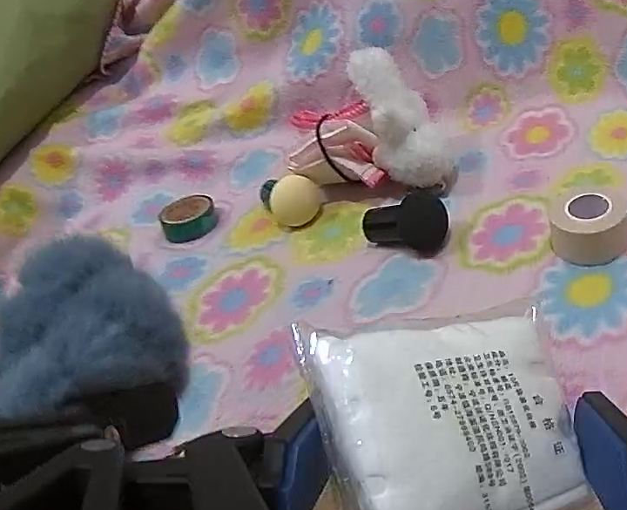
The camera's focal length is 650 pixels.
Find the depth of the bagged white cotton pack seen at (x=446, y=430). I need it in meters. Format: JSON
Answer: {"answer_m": 0.116}
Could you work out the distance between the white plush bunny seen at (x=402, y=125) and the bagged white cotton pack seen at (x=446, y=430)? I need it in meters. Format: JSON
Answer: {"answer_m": 0.355}
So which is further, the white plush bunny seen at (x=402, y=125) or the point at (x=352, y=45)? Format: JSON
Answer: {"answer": "point at (x=352, y=45)"}
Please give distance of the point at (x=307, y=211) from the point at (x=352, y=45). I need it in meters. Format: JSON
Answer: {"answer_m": 0.183}
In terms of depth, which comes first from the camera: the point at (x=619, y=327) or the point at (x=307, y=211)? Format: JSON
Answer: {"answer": "point at (x=619, y=327)"}
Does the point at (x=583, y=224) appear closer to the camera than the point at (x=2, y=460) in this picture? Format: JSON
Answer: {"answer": false}
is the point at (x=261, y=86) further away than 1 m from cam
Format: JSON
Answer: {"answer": false}
